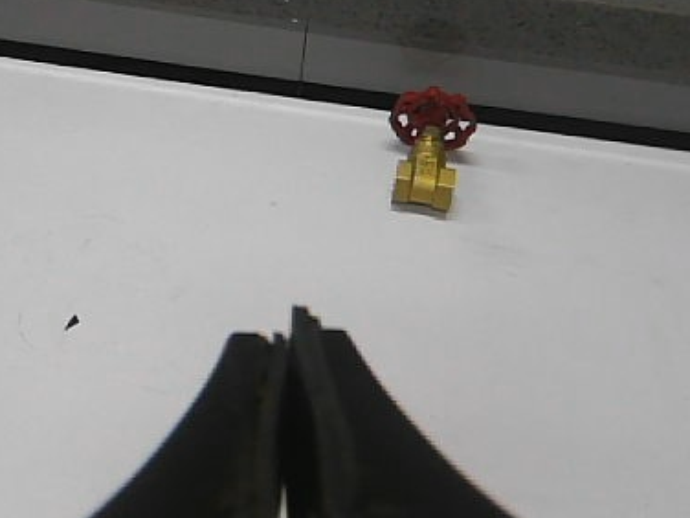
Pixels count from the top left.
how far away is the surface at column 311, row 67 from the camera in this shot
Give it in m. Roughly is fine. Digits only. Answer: 0.59
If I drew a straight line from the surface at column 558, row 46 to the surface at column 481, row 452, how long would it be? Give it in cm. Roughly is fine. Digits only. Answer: 28
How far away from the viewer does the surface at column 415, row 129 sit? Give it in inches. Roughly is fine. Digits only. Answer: 22
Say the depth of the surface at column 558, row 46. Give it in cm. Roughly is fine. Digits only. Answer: 56
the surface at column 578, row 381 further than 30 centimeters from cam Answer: Yes
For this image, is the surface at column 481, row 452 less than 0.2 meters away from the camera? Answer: No
